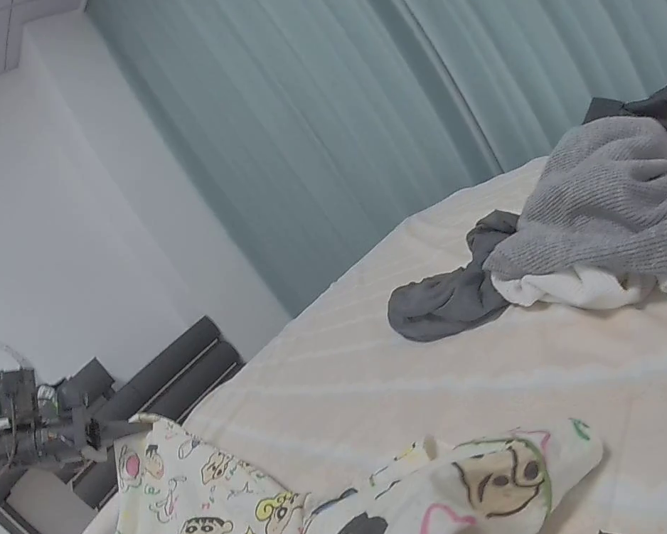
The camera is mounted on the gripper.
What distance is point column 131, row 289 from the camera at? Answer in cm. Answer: 204.3cm
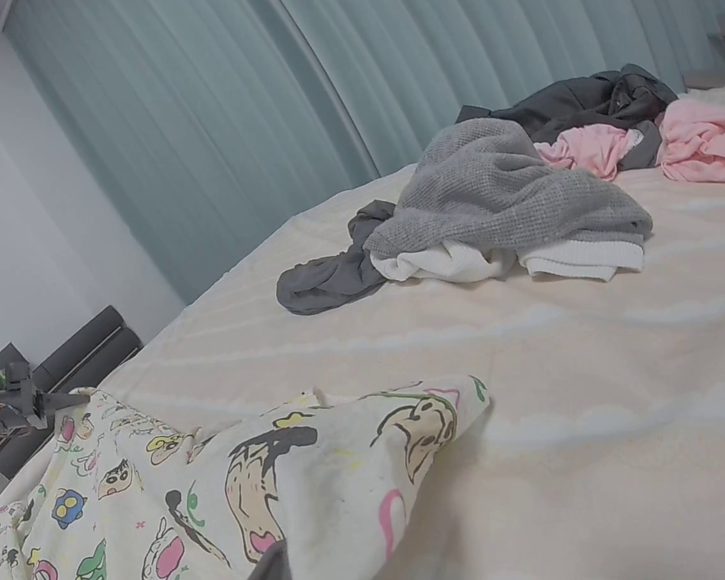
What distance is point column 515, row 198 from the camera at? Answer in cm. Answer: 24.6cm
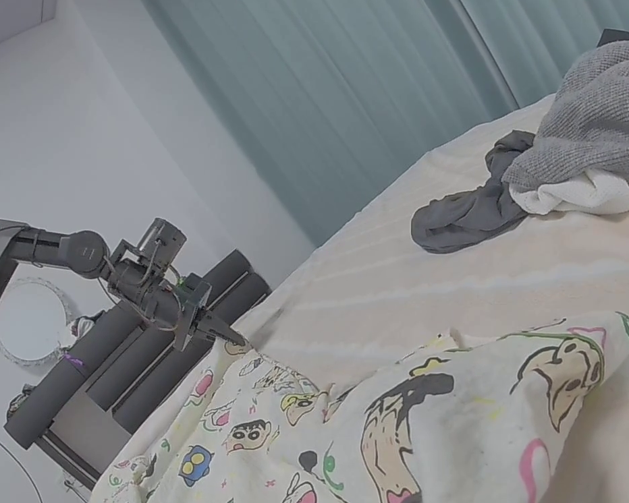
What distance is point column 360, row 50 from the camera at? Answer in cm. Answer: 151.7cm
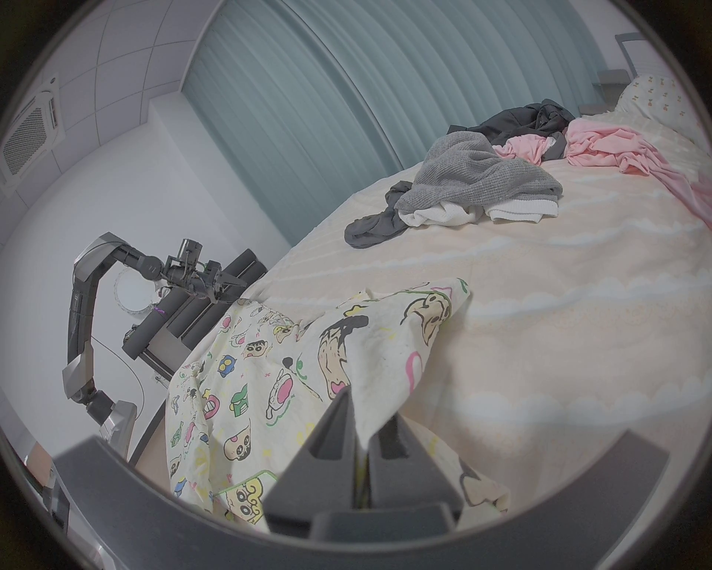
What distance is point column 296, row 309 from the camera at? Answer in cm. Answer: 30.5cm
